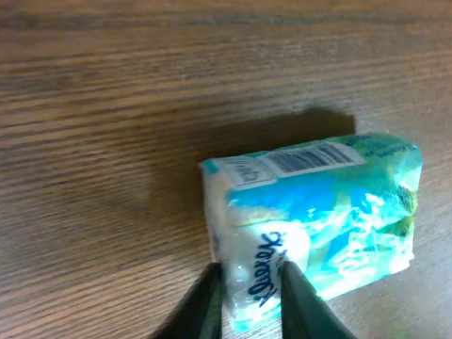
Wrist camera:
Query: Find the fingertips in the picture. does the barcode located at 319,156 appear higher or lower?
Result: higher
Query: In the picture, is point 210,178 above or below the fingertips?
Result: above
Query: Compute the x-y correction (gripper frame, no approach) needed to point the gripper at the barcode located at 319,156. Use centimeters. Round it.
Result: right 2 cm, up 3 cm
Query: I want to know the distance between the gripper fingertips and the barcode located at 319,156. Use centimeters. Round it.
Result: ~4 cm
